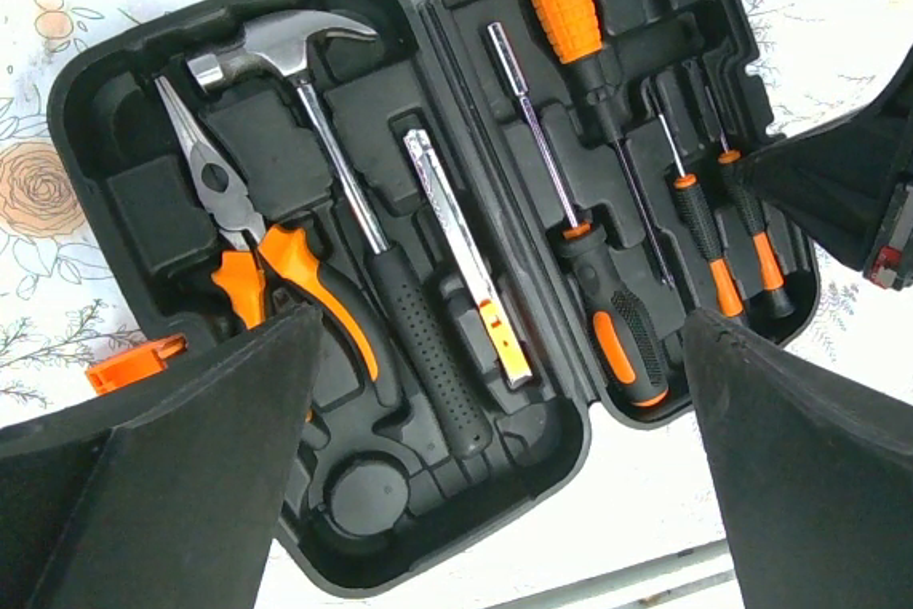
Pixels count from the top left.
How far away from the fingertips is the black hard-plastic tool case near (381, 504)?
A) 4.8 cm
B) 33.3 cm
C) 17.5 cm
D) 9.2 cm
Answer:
C
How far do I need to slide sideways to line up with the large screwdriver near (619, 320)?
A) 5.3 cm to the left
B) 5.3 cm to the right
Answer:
B
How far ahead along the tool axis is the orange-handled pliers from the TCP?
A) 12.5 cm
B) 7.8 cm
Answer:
B
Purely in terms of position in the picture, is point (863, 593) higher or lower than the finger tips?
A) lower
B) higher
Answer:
A
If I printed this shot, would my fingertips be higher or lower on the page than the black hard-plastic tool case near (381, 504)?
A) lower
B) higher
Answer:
B
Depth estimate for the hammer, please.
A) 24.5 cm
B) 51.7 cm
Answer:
A
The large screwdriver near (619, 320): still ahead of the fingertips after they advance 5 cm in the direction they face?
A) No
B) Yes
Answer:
B
